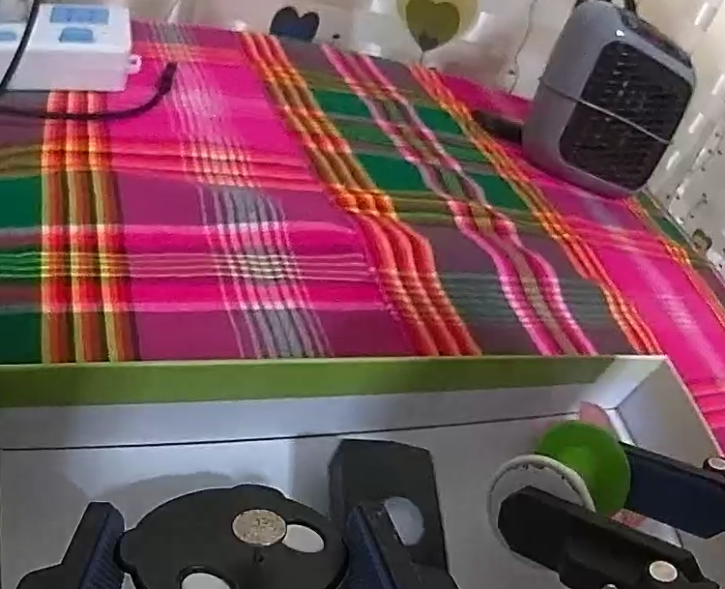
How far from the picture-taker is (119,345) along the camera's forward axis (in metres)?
0.168

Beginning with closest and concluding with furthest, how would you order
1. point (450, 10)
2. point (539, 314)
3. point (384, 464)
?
1. point (384, 464)
2. point (539, 314)
3. point (450, 10)

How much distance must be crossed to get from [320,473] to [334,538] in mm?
59

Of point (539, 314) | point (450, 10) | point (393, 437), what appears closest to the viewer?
point (393, 437)

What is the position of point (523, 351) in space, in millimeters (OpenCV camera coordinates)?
(69, 22, 246)

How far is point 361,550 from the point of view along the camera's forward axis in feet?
0.335

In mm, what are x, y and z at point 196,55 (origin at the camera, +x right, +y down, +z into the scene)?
(-98, -155, 348)

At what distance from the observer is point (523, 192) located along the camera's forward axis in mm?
366

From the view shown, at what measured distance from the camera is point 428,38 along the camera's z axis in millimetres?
507

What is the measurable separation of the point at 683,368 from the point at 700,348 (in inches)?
1.61

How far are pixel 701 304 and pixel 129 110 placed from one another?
38.2cm

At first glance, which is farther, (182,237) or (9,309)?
(182,237)

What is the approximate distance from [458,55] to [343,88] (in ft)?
0.619

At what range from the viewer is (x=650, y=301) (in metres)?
0.335

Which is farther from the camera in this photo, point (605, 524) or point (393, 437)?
point (393, 437)

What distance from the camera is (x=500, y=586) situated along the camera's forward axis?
0.159 m

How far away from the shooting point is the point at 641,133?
1.266 ft

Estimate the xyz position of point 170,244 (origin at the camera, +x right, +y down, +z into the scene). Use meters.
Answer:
(-0.069, -0.019, 0.209)

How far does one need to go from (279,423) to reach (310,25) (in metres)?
0.378

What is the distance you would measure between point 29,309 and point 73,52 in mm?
163

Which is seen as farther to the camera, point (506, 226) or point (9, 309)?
point (506, 226)

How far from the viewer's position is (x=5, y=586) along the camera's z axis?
4.15 inches

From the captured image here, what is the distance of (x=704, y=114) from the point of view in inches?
25.49
